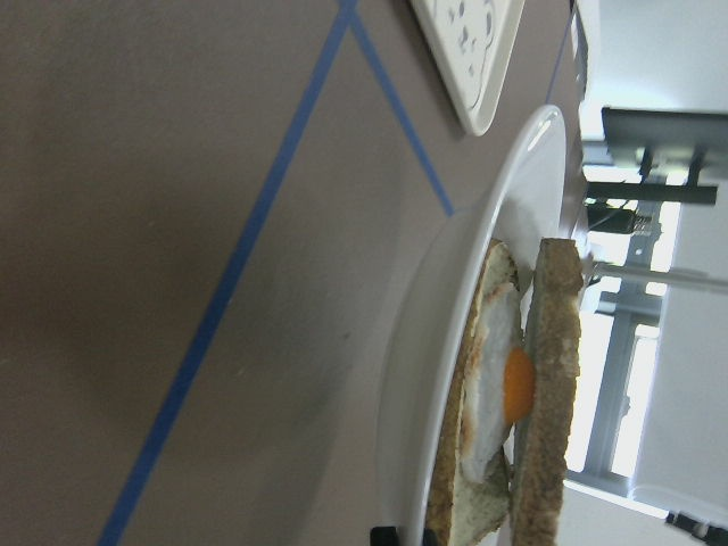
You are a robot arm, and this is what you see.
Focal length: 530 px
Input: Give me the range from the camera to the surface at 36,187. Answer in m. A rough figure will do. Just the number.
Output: 0.17
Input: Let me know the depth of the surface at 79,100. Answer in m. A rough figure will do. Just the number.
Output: 0.18
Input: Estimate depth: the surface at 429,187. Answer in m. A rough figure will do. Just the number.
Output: 0.46
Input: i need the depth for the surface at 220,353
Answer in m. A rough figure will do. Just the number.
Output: 0.27
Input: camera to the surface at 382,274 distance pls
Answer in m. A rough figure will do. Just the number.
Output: 0.42
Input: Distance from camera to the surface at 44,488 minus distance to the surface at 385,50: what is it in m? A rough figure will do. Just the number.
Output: -0.15
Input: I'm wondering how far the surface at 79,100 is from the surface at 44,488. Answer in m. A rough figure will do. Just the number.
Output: 0.14
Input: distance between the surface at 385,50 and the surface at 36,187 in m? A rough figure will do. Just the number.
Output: 0.24
